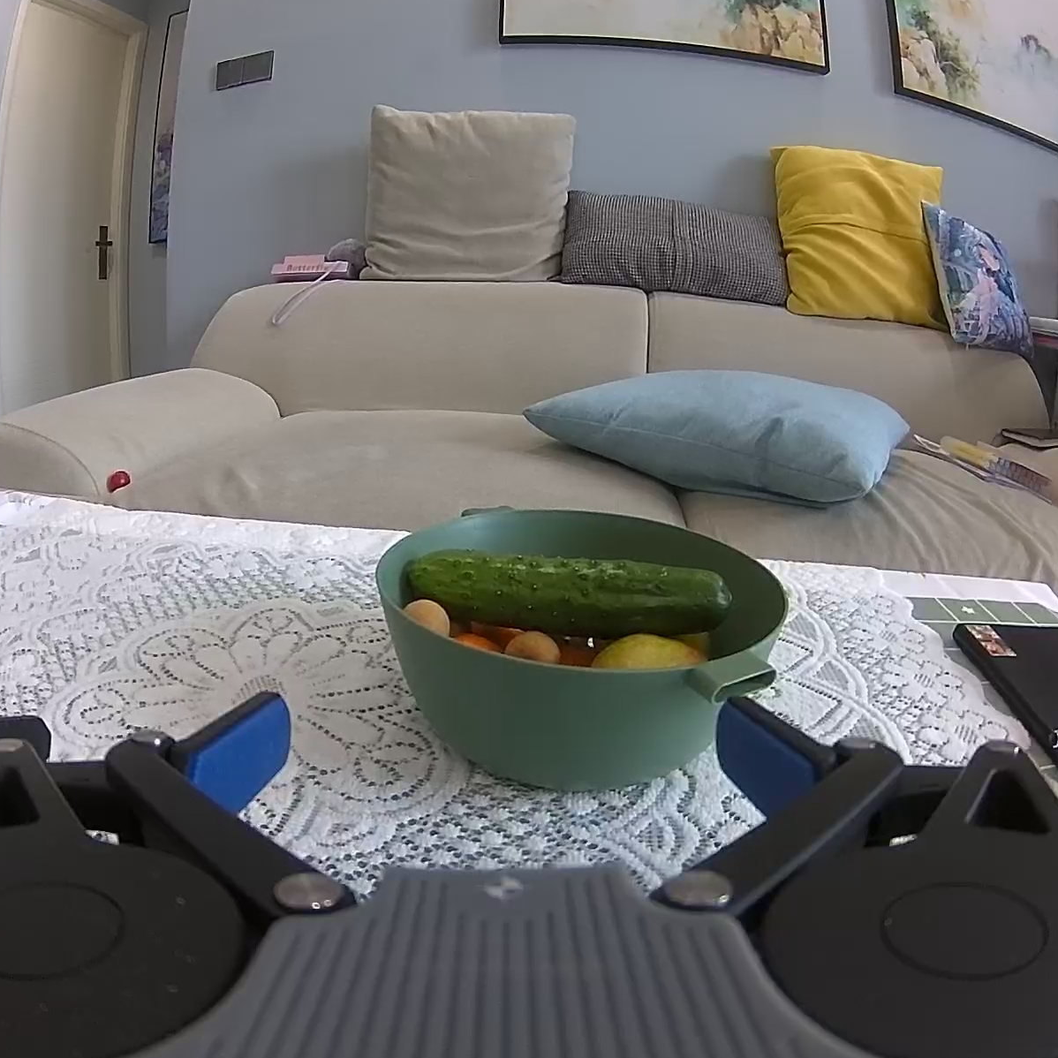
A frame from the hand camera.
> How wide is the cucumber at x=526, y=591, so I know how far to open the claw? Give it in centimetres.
3.7 cm
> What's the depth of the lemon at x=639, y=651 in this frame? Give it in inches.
11.2 in
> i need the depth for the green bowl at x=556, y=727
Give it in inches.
9.6 in
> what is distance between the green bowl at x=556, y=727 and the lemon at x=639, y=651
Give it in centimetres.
6.1 cm
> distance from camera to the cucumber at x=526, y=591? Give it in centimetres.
31.8 cm
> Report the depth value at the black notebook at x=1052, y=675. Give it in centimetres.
33.7 cm
